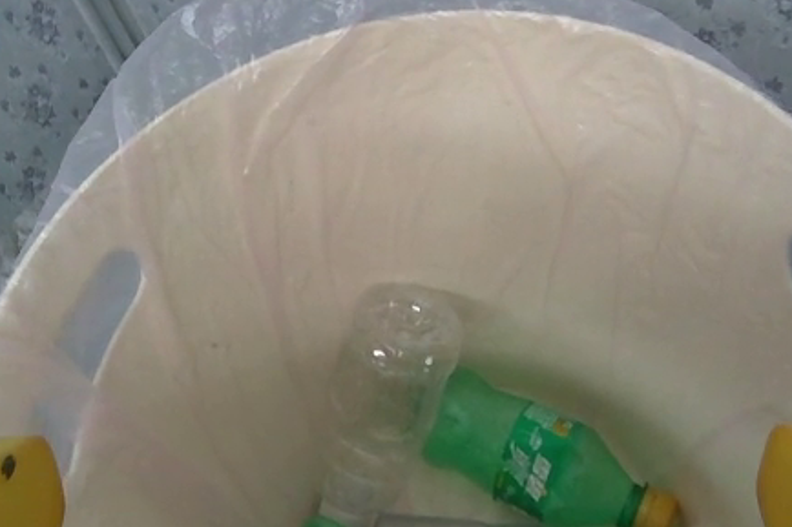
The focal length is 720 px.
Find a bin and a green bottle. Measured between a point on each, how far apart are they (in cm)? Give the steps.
Bin: at (665, 267), depth ≈ 30.9 cm
Green bottle: at (539, 460), depth ≈ 39.7 cm
Gap in the image plane ≈ 12.3 cm
Depth gap = 39.7 - 30.9 = 8.8 cm
Distance = √(gap in the image plane² + depth gap²) = √(12.3² + 8.8²) = 15.1 cm
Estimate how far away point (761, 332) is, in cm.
26.1
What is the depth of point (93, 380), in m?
0.258
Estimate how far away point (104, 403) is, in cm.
26.1
